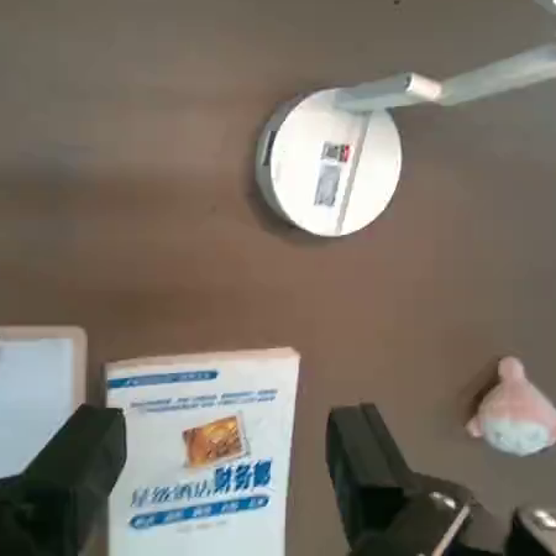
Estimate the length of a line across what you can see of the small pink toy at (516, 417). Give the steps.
Physical size ≈ 8.1 cm
Endpoints: (487, 443), (543, 394)
Size in the image = √((543 - 487)² + (443 - 394)²) = 74 px
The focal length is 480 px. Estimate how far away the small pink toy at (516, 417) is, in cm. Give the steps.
Depth = focal length × physical size / size in the image = 480 × 8.1 / 74 = 52.5 cm
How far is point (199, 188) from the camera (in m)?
0.39
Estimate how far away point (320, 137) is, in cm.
37.3
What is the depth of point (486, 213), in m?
0.49
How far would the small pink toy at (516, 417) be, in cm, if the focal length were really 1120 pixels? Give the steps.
Depth = focal length × physical size / size in the image = 1120 × 8.1 / 74 = 122.6 cm
